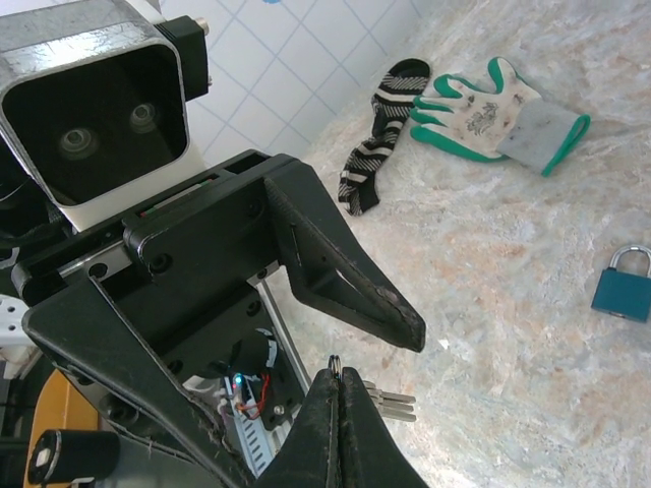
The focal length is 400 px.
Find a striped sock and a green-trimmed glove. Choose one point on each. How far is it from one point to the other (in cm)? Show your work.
Striped sock: at (405, 80), depth ≈ 57.9 cm
Green-trimmed glove: at (473, 124), depth ≈ 47.3 cm
Difference in the image plane ≈ 11.4 cm
Depth difference = 57.9 - 47.3 = 10.6 cm
Total distance = sqrt(difference in the image plane^2 + depth difference^2) = sqrt(11.4^2 + 10.6^2) = 15.6 cm
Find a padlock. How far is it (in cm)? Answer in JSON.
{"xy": [623, 295], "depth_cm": 31.6}
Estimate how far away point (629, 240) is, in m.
0.339
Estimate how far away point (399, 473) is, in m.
0.054
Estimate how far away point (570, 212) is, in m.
0.378
